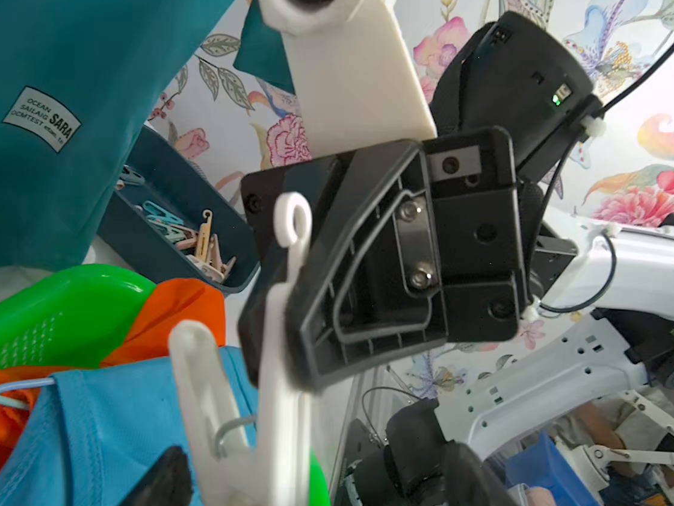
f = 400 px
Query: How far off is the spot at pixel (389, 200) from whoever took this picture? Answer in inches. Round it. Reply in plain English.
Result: The camera is separated from the spot at pixel (389, 200) by 4in.
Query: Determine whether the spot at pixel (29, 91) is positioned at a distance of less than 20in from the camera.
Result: Yes.
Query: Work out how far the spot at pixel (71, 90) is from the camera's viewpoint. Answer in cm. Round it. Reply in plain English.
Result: From the lens, the spot at pixel (71, 90) is about 30cm away.
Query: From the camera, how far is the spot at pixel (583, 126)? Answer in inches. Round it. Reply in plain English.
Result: The spot at pixel (583, 126) is at a depth of 8in.
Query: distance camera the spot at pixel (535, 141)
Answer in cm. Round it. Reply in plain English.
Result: The spot at pixel (535, 141) is at a depth of 19cm.
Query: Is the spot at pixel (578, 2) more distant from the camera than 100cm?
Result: No.
